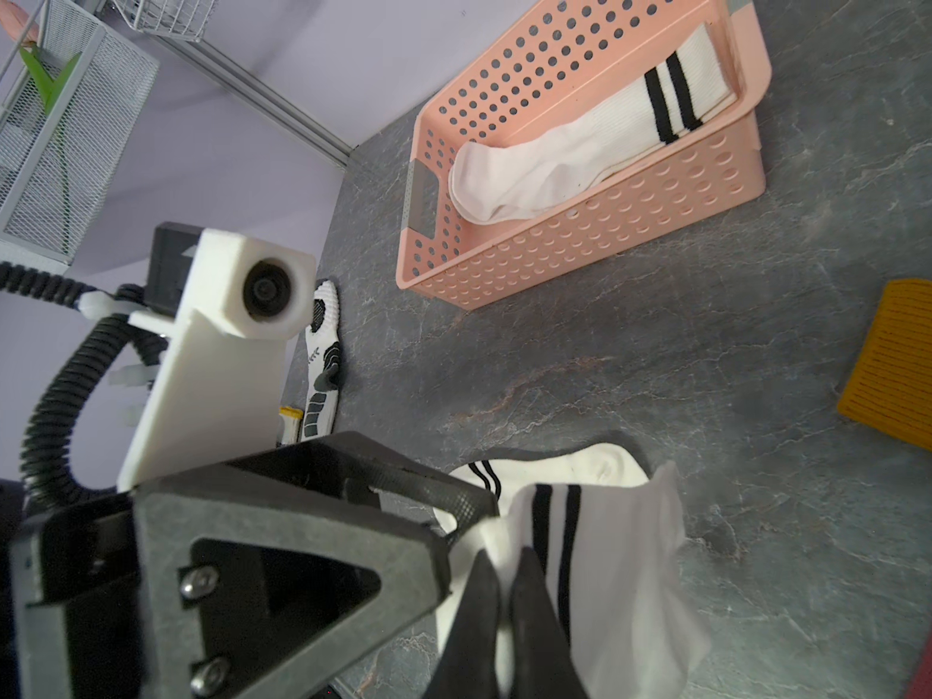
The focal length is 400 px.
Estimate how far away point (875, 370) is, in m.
0.198
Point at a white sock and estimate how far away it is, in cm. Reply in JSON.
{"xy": [506, 184], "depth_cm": 41.2}
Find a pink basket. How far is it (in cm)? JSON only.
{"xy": [467, 263], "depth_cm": 32.3}
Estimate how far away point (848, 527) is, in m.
0.193
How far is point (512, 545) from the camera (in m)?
0.085
